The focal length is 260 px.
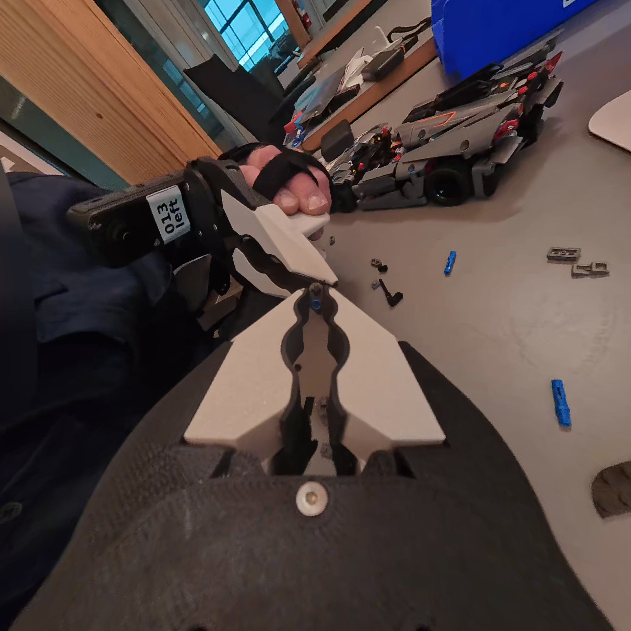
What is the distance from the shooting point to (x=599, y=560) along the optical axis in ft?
0.365

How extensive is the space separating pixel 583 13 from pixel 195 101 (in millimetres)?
4873

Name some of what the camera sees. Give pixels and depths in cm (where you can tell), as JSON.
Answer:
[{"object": "blue pin", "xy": [315, 302]}, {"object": "grey Lego car", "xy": [443, 143], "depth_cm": 24.5}, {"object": "grey table", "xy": [512, 341], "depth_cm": 17.6}, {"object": "blue bin", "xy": [495, 34], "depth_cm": 35.7}]

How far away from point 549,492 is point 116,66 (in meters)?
0.878

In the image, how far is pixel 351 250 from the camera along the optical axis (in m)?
0.345

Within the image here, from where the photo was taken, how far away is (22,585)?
7.28 inches

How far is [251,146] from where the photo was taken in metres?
0.224

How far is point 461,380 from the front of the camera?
18.1 centimetres

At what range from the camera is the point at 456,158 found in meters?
0.251

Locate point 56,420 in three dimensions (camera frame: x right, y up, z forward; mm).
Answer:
(-220, -89, 225)

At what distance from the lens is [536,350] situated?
0.542 ft

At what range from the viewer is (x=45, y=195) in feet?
0.946

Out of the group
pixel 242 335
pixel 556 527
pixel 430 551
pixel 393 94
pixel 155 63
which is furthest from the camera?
pixel 155 63

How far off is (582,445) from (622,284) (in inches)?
3.97

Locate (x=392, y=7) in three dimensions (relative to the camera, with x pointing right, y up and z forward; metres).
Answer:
(0.305, 1.223, 1.052)

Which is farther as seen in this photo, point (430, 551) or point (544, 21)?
point (544, 21)

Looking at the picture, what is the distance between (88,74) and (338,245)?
23.77 inches

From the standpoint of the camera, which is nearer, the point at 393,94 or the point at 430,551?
the point at 430,551
